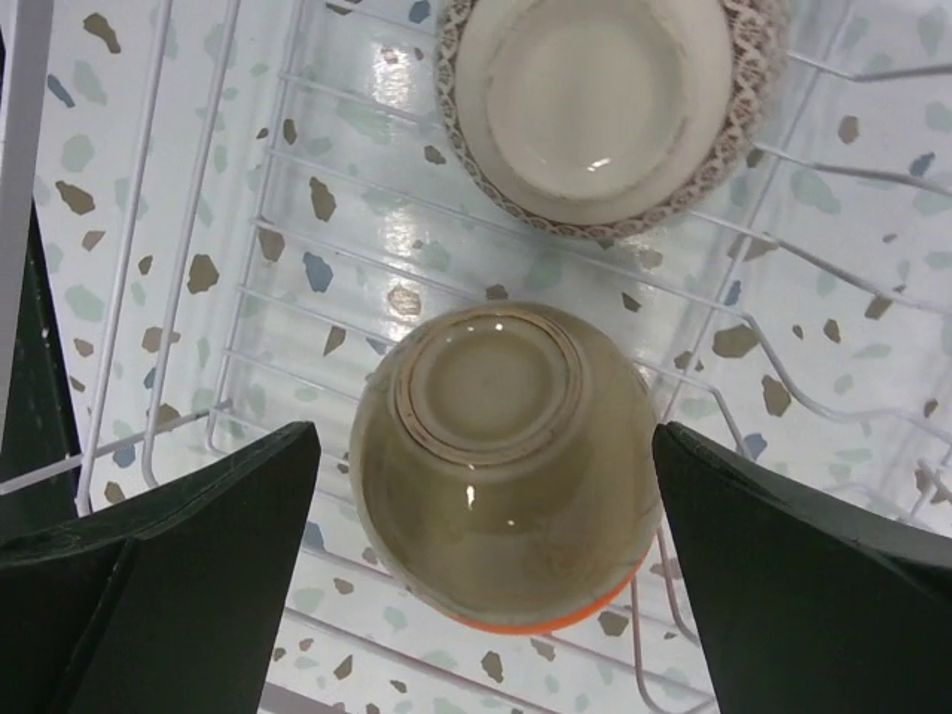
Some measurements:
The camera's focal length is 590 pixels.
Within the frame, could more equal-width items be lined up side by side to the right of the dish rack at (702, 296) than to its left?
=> no
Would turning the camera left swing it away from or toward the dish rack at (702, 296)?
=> away from
